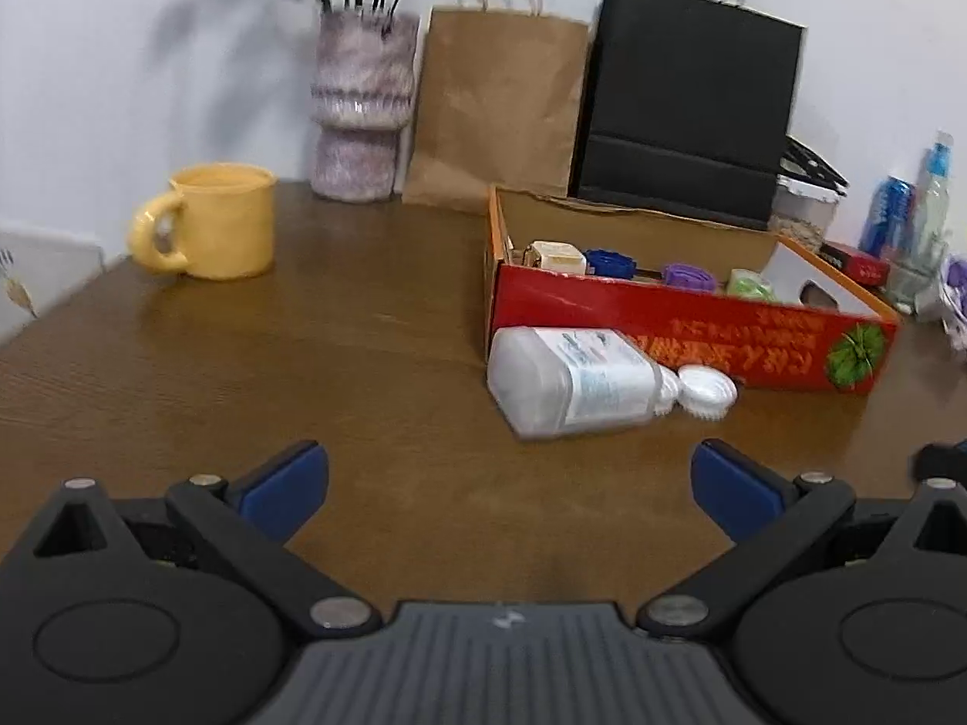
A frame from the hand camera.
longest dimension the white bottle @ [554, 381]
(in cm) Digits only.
9.9
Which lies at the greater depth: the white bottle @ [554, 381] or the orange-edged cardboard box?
orange-edged cardboard box
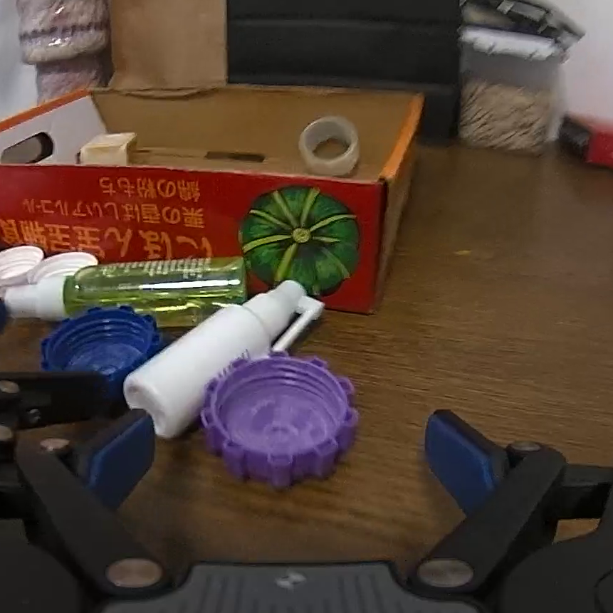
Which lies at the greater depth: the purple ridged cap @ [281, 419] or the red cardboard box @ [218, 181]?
red cardboard box
